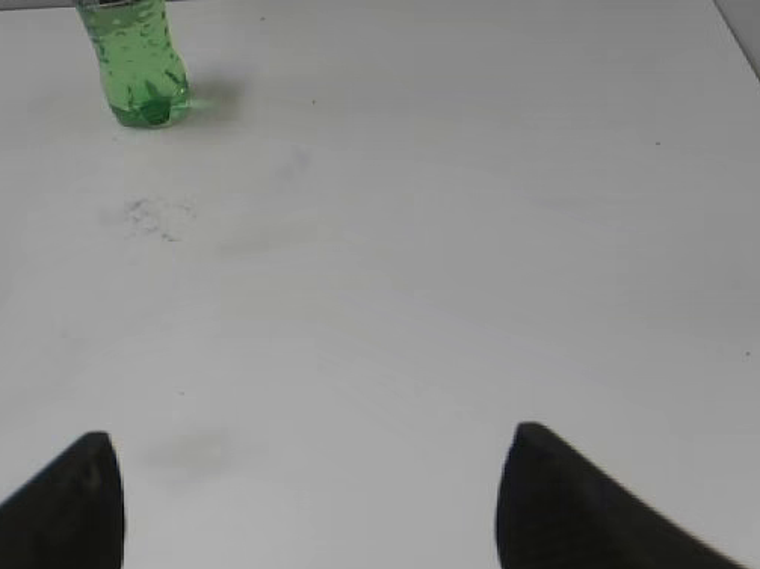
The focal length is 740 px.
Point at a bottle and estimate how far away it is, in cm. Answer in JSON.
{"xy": [141, 67], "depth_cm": 50.4}
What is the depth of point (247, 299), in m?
0.437
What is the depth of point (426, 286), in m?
0.435
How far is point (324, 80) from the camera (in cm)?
56.1
